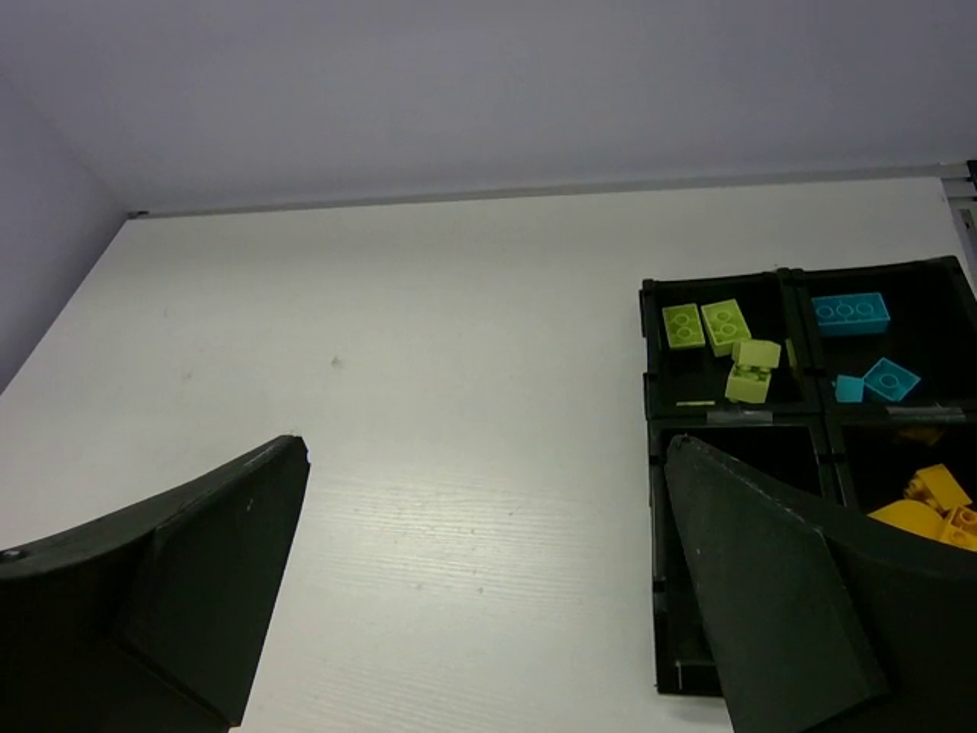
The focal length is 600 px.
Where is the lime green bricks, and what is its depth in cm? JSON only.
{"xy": [715, 329], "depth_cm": 54.1}
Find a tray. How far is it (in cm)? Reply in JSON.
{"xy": [710, 283], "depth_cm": 54.9}
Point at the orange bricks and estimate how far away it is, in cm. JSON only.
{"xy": [927, 501], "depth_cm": 41.1}
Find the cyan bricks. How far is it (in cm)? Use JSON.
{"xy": [851, 312], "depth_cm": 51.9}
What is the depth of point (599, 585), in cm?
46.5
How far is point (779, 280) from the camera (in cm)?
48.9
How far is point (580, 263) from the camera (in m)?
0.661
